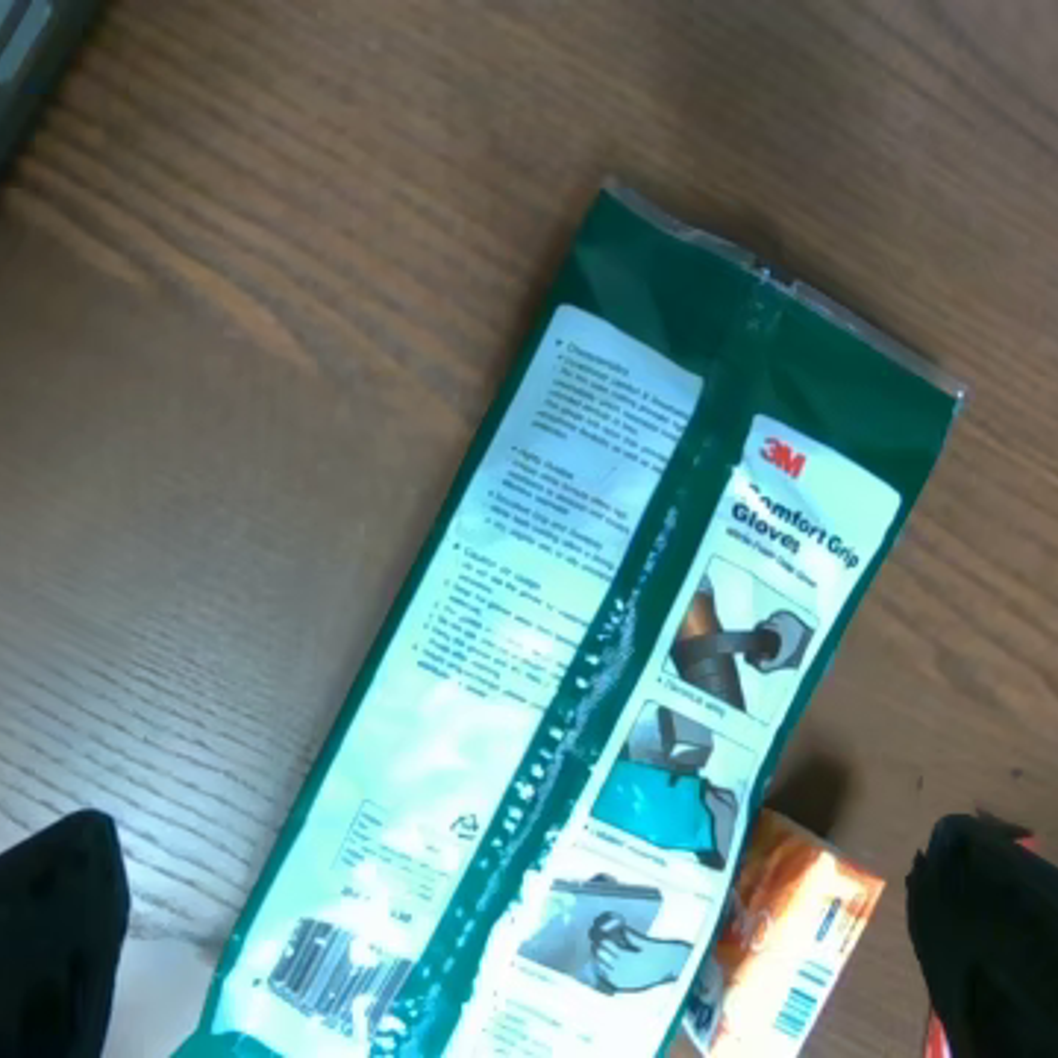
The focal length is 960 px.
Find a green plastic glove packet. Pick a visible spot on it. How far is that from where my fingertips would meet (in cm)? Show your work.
Where the fingertips would meet: at (503, 868), depth: about 9.5 cm
Green plastic glove packet: at (483, 912), depth: about 28.0 cm
Forward = object depth - fingertip depth = 28.0 - 9.5 = 18.5 cm
Right of the fingertips: about -0.8 cm
Down from the fingertips: about 7.9 cm
Distance = sqrt(forward^2 + right^2 + down^2) = sqrt(18.5^2 + (-0.8)^2 + 7.9^2) = 20.1 cm
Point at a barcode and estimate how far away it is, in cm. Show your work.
Location: (324, 980)
Edge pixels: (283, 950), (388, 1003)
Apparent span = sqrt((388 - 283)^2 + (1003 - 950)^2) = 118 px
Physical span: about 3.5 cm
Depth = focal length * physical span / apparent span = 960 * 3.5 / 118 = 28.5 cm
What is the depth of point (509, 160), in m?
0.329
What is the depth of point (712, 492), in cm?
28.8
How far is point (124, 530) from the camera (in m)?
0.312
